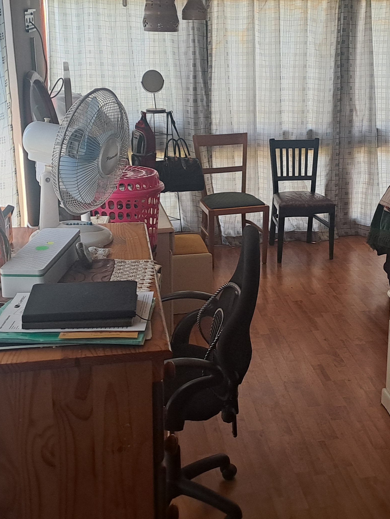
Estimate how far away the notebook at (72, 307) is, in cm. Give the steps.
Opposite edges: (24, 307), (136, 303)
Real size: about 23.0 cm
Size in pixels = sqrt((136 - 24)^2 + (307 - 303)^2) = 112 px
Focal length: about 720 px
Distance = focal length * real size / size in pixels = 720 * 23.0 / 112 = 147.9 cm
